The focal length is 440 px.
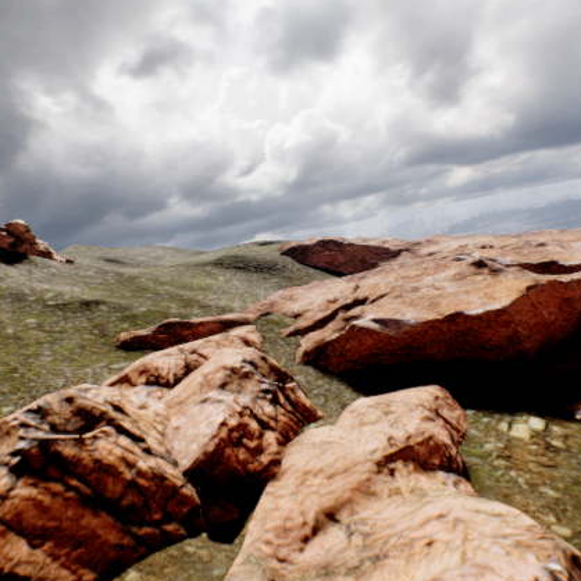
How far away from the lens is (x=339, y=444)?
33.4 m

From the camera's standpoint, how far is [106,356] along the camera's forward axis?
164 ft

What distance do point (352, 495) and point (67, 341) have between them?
39155 mm

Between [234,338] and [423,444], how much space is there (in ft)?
84.5

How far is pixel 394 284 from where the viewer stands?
206 feet

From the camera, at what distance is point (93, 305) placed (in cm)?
6218

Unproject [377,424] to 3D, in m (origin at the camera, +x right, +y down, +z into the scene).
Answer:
(6.56, 10.36, 35.94)

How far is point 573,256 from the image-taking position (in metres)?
77.6

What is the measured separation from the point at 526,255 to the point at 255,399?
66805 mm

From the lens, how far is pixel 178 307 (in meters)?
65.5

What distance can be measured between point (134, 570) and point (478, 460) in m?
25.8

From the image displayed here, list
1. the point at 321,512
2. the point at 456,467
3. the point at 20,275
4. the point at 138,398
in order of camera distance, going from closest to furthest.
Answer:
the point at 321,512
the point at 456,467
the point at 138,398
the point at 20,275

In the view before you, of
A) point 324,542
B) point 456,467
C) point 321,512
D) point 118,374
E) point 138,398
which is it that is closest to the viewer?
point 324,542

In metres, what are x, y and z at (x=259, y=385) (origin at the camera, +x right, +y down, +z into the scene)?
(-2.74, 7.79, 37.06)

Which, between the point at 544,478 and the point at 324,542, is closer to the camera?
the point at 324,542

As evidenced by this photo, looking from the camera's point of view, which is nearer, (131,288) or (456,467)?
(456,467)

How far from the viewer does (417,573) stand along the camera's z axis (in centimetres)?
2158

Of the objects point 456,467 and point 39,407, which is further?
point 456,467

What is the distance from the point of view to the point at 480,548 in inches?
821

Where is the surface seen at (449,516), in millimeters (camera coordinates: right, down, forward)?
(7628, 10967, 23122)

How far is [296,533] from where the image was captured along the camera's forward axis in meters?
27.1

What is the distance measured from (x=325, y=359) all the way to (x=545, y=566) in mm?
32402

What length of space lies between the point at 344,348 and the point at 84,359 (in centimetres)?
2882
